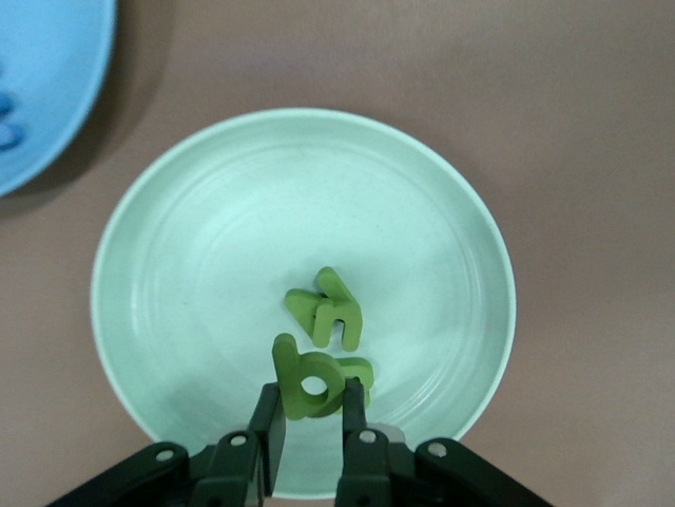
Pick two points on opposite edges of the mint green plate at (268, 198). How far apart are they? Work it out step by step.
Physical size ≈ 18.8 cm
Edges: (92, 285), (512, 273)
Apparent size = √((512 - 92)² + (285 - 273)²) = 420 px
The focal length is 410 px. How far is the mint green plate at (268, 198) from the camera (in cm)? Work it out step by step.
Depth = focal length · physical size / apparent size = 410 · 18.8 / 420 = 18.4 cm
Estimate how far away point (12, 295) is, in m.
0.217
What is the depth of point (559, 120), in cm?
19.4
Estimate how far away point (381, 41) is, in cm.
18.5
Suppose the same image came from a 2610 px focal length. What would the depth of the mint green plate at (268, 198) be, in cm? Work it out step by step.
Depth = focal length · physical size / apparent size = 2610 · 18.8 / 420 = 116.8 cm
